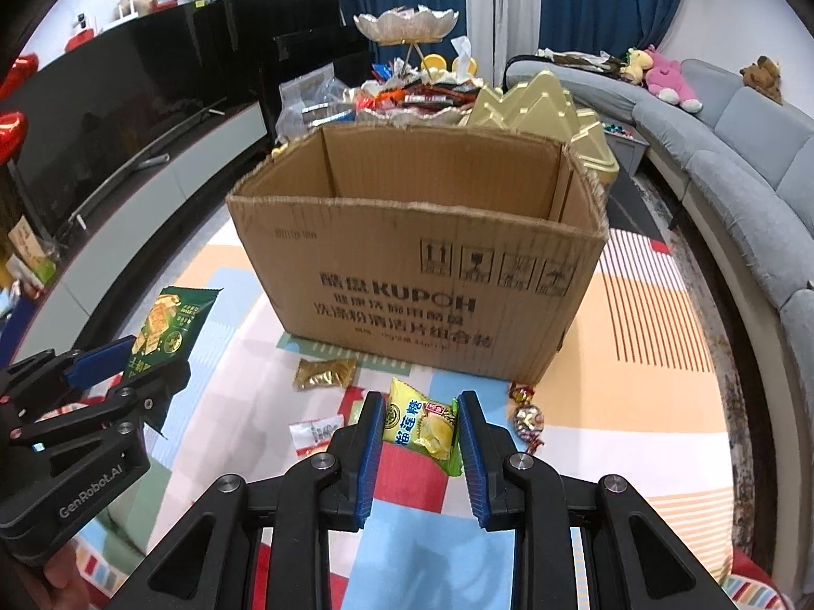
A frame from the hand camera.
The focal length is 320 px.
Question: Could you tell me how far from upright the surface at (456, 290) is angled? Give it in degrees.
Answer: ~2°

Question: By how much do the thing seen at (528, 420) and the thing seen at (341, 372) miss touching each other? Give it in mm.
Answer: ~128 mm

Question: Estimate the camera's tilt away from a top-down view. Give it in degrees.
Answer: ~40°

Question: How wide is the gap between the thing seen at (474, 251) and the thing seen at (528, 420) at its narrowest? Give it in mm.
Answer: ~19 mm

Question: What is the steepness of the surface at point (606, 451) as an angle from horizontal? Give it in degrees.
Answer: ~0°

